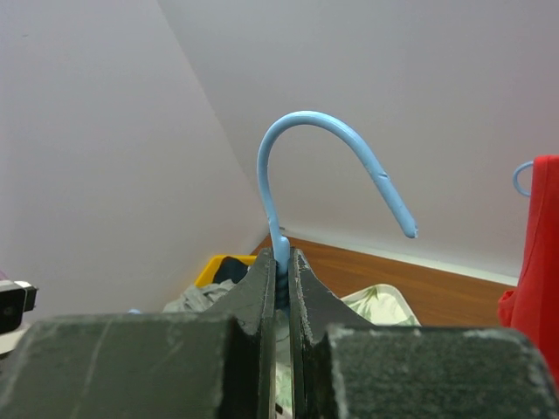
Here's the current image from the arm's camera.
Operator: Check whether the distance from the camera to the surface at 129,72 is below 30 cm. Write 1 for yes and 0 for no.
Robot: 0
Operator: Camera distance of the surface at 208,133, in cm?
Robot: Approximately 91.7 cm.
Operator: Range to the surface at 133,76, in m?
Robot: Approximately 0.759 m.
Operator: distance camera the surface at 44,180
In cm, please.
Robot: It's 66.4 cm away.
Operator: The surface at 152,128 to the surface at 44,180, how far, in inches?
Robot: Roughly 9.9 in.
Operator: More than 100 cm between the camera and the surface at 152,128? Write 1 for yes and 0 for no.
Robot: 0
